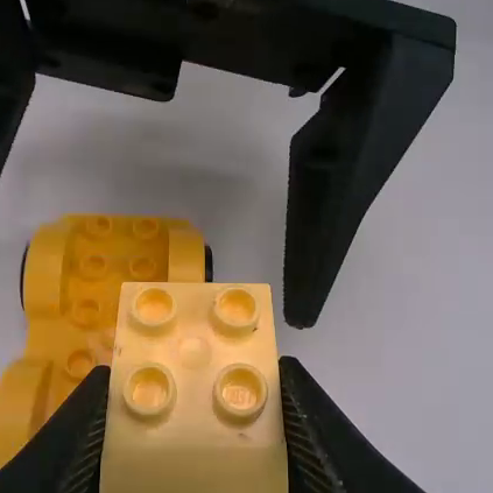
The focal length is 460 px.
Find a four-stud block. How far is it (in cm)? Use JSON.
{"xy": [194, 394], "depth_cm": 8.2}
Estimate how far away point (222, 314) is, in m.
0.090
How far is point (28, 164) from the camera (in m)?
0.204
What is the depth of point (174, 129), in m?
0.225
